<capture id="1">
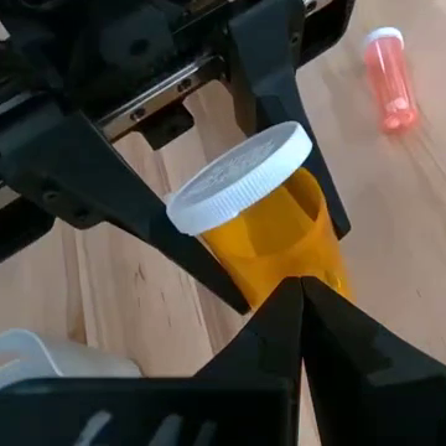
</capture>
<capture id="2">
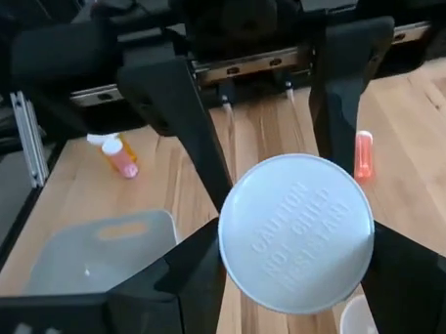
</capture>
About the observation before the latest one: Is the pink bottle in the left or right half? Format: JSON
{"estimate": "right"}

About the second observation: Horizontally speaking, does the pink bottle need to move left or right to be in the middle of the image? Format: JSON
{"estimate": "right"}

